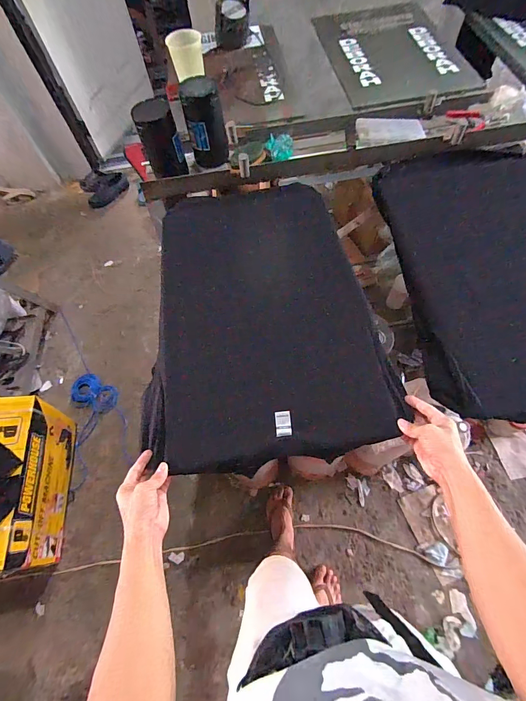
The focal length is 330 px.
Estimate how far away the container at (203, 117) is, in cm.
83.5
